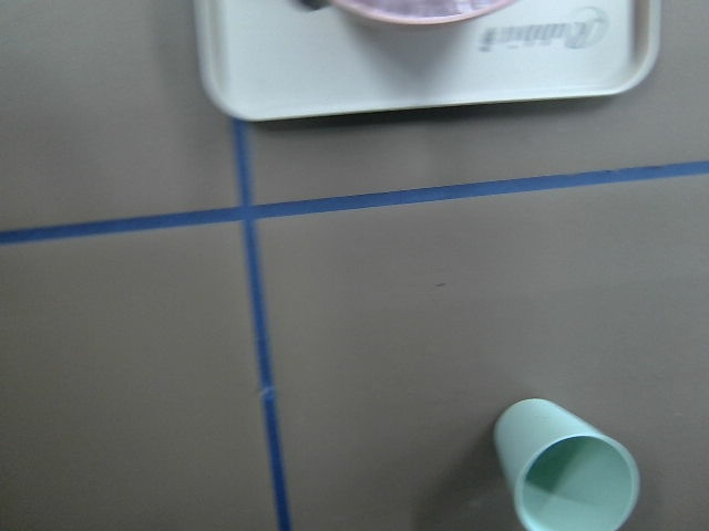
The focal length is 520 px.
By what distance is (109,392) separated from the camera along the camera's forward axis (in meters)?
0.387

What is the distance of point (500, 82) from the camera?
0.360 metres

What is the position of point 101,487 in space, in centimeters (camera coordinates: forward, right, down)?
(39.7, -19.6, 16.9)

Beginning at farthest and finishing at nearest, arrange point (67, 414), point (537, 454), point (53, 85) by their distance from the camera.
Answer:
1. point (67, 414)
2. point (53, 85)
3. point (537, 454)

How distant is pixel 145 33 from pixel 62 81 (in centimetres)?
6.7

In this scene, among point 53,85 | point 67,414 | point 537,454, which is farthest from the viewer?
point 67,414

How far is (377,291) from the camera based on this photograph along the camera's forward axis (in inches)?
15.05

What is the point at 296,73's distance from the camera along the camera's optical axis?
1.168ft

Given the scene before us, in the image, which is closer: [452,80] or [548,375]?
[452,80]

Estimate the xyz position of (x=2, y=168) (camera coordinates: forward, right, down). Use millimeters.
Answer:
(362, -249, -71)

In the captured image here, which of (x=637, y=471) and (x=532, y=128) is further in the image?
(x=637, y=471)

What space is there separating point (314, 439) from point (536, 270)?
8.35 inches

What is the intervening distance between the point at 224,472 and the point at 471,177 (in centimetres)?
29.2

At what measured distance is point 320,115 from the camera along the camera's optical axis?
36.3 centimetres

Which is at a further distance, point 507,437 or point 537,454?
point 507,437

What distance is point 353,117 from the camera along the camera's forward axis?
365 mm

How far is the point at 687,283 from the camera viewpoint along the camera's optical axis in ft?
1.275

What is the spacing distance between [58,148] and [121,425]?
20.8 cm

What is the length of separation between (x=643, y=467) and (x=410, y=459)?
0.187 metres

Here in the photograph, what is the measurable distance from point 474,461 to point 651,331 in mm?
169

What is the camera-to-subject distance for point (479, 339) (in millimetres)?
390

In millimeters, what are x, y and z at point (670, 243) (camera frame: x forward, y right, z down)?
(384, 236, -18)

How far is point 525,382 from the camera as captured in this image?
39.6 cm
